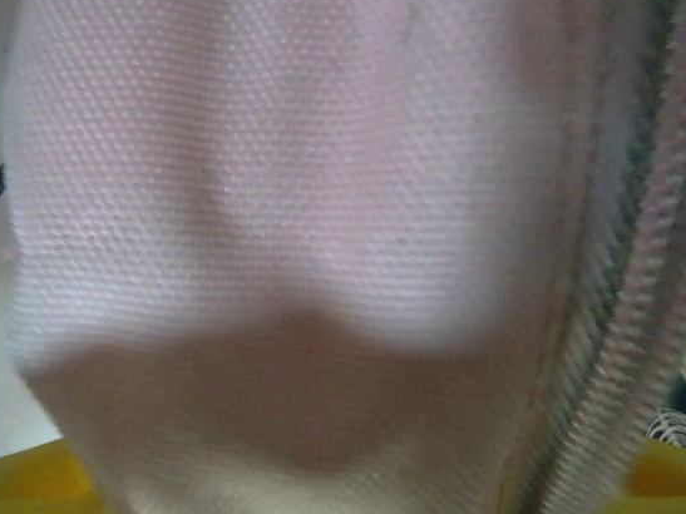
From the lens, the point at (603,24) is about 0.053 metres away.
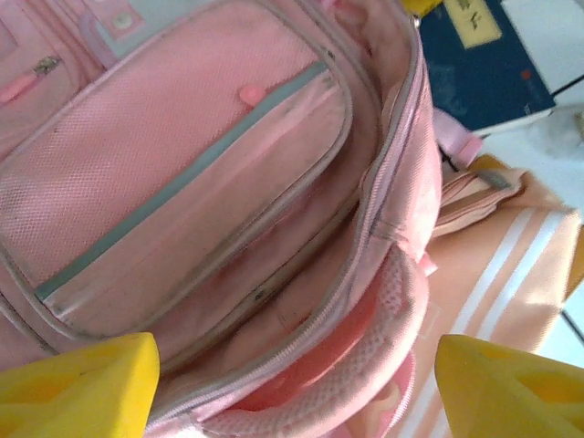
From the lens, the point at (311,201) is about 0.195 metres away.
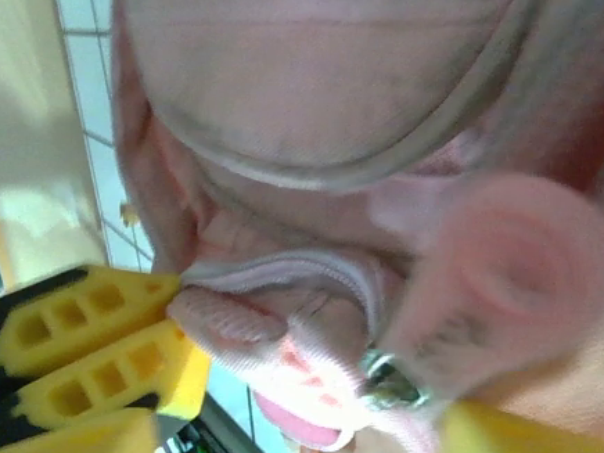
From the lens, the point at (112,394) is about 0.158 metres away.
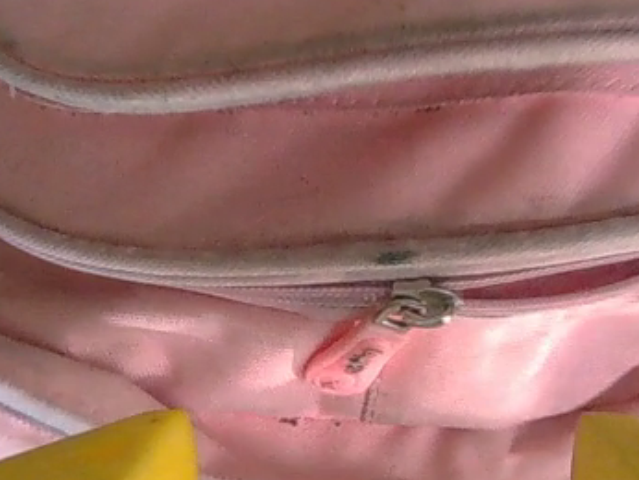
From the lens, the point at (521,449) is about 0.174 metres away.
